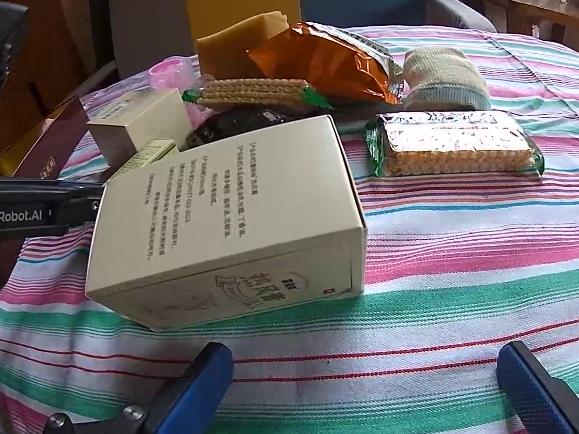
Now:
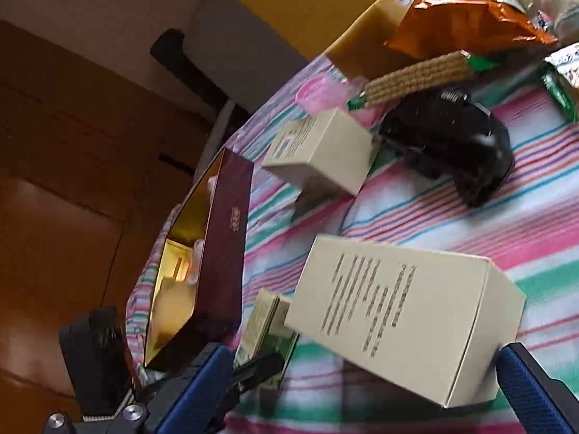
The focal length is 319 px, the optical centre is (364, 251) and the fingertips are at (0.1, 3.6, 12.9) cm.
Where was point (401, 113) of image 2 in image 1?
[222, 119]
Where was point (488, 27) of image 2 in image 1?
[345, 71]
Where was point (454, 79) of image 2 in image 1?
[283, 103]
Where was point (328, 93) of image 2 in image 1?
[178, 77]
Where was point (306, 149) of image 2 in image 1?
[128, 117]
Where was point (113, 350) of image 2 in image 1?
out of view
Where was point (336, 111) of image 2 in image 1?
[170, 93]
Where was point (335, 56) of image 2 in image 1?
[202, 46]
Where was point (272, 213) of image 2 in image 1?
[78, 176]
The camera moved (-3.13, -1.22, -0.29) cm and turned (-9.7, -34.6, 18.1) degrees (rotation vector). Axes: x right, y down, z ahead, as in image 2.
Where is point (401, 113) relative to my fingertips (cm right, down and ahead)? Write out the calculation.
Match in image 1: (222, 119)
Lens distortion: too large to triangulate
Estimated depth ≈ 20.2 cm
Right of the camera ≈ 2.6 cm
Down from the camera ≈ -9.4 cm
From the fingertips = (right, down, depth) - fingertips = (2.6, -9.4, 20.2) - (0.1, 3.6, 12.9) = (2.5, -13.0, 7.3) cm
Between the fingers? no
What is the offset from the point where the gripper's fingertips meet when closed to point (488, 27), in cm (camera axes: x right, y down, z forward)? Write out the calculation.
Match in image 1: (345, 71)
Lens distortion: too large to triangulate
Estimated depth ≈ 15.7 cm
Right of the camera ≈ 8.0 cm
Down from the camera ≈ -14.5 cm
From the fingertips = (right, down, depth) - fingertips = (8.0, -14.5, 15.7) - (0.1, 3.6, 12.9) = (7.9, -18.1, 2.8) cm
Between the fingers? no
